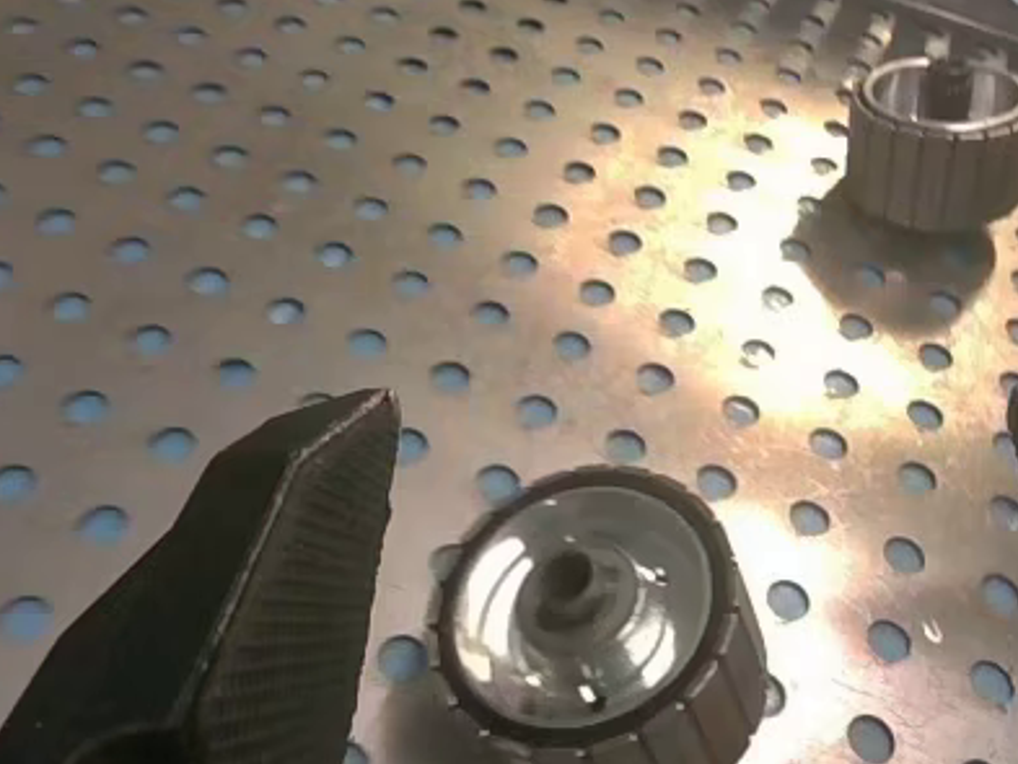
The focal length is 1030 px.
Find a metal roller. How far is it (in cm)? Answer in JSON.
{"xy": [599, 651], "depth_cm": 11.0}
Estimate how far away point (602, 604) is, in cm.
11.3
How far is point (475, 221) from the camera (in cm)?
19.1
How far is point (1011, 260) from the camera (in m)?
0.204
